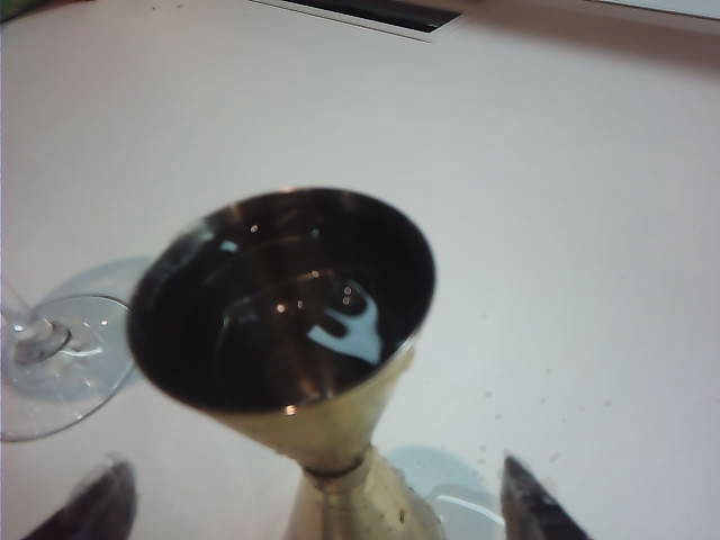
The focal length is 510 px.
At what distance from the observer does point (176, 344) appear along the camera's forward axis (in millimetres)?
75

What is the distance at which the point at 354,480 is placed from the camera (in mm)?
103

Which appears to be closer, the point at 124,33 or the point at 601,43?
the point at 601,43

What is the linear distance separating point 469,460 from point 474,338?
0.053m

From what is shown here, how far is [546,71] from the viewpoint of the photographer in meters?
0.385

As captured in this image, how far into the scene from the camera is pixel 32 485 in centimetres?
18.1

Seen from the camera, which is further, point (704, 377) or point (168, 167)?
point (168, 167)

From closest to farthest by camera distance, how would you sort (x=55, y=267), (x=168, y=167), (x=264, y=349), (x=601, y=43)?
(x=264, y=349) → (x=55, y=267) → (x=168, y=167) → (x=601, y=43)

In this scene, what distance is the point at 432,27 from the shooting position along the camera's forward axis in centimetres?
45.9

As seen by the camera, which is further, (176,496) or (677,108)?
(677,108)

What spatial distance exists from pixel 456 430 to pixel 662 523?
68mm

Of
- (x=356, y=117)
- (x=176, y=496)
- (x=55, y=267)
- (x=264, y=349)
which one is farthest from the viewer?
(x=356, y=117)

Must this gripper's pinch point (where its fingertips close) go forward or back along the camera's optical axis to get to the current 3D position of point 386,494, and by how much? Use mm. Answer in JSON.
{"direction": "forward", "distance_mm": 20}

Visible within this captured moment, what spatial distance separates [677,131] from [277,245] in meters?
0.317

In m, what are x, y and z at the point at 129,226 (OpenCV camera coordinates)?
(-0.131, -0.023, 0.284)

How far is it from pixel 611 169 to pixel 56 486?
30.2 centimetres

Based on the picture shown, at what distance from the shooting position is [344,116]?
0.358 meters

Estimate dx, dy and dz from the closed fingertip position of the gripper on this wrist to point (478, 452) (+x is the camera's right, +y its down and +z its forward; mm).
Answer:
(48, 27, 82)

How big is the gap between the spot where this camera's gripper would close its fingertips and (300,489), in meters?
0.087

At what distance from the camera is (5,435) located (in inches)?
7.59

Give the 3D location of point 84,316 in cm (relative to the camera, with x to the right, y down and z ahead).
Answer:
(-12.7, 2.2, 23.2)

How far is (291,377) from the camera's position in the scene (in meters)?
0.092

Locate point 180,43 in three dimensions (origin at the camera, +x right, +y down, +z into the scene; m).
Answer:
(-0.173, -0.210, 0.480)

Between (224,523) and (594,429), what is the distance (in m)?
0.130

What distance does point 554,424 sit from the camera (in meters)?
0.183

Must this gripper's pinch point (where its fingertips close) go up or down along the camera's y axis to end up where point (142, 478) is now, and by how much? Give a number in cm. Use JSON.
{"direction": "down", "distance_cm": 3.6}

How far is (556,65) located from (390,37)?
147mm
